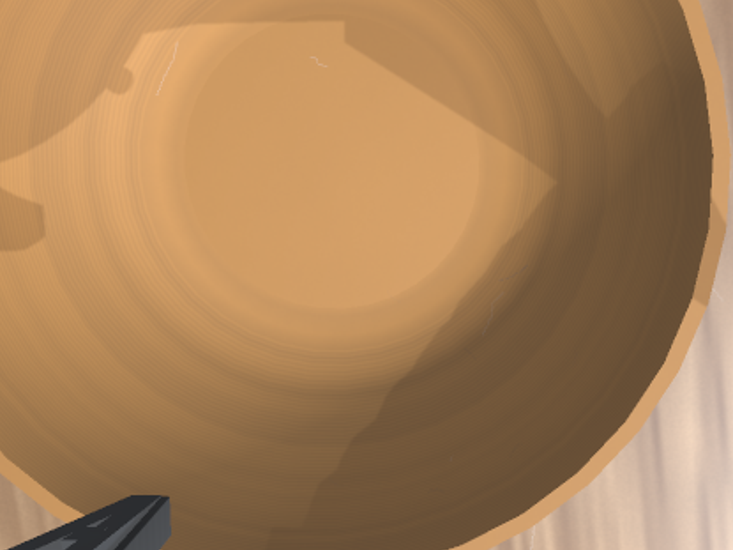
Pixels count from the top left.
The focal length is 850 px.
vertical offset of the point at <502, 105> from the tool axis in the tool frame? up: 56 mm
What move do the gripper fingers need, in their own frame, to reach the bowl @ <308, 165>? left: 52 mm, up: 43 mm, forward: 71 mm
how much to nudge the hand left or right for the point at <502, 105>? left: 10 mm
